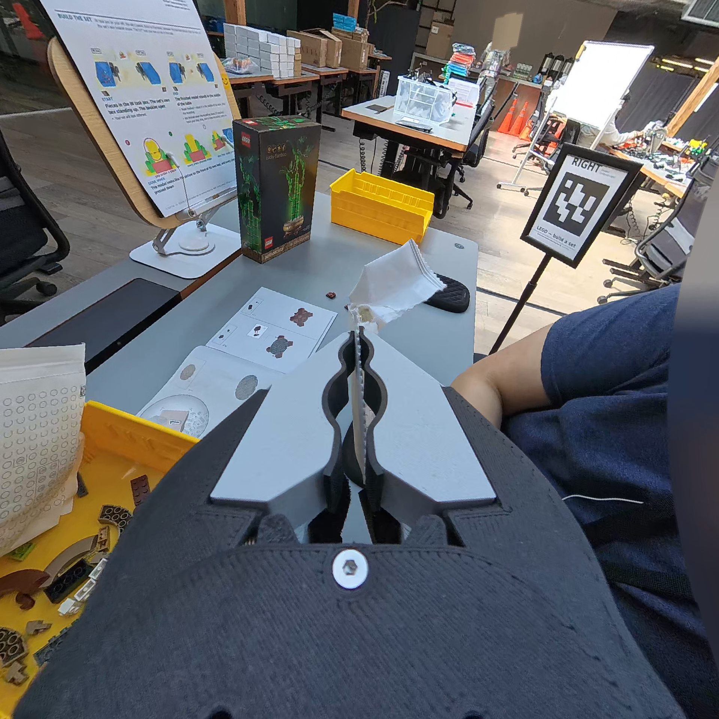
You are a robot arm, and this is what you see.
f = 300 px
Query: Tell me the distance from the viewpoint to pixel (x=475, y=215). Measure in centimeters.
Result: Close to 339.9 cm.
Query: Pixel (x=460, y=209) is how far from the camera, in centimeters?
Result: Estimated at 342.9 cm.
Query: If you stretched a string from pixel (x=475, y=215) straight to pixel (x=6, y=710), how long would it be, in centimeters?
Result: They're about 401.3 cm apart.
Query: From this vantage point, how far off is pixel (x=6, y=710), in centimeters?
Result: I'd say 23.3 cm.
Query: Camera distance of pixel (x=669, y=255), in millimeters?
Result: 2122 mm from the camera.
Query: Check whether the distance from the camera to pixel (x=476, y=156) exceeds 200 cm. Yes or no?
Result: yes
